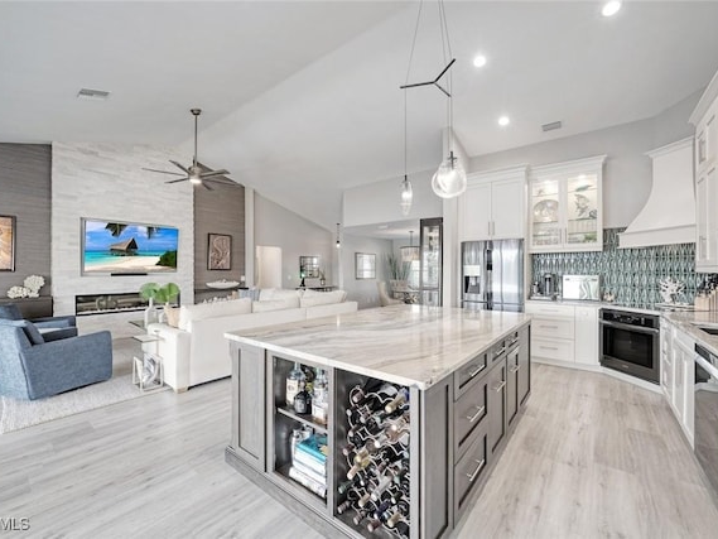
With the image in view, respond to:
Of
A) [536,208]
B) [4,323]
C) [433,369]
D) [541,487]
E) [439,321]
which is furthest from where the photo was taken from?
[536,208]

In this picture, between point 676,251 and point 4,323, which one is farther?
point 676,251

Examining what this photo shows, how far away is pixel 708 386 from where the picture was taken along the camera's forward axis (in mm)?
2036

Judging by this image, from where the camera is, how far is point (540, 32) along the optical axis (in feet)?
10.3

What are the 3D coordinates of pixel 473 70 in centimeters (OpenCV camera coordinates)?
(125, -219, 372)

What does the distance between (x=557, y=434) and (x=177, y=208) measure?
749 centimetres

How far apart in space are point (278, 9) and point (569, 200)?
4.25m

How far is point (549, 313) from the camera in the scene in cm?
457

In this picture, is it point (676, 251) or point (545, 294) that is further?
point (545, 294)

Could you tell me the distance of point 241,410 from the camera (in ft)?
6.72

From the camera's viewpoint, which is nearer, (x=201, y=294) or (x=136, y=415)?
(x=136, y=415)

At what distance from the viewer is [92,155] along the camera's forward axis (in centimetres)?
590

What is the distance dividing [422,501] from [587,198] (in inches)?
186

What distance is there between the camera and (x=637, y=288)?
442 cm

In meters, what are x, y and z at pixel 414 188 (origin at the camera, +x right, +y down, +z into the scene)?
(1.12, -1.66, 6.92)

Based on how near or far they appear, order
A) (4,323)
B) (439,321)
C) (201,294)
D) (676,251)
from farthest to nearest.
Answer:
(201,294) > (676,251) > (4,323) > (439,321)

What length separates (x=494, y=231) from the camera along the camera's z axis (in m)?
4.94

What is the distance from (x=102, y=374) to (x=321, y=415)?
3327 mm

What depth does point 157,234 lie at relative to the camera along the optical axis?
6741mm

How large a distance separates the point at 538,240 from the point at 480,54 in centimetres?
267

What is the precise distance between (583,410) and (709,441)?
122 cm

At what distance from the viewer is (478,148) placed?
5.32 meters

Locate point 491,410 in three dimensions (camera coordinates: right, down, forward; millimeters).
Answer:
(809, 869, 2092)
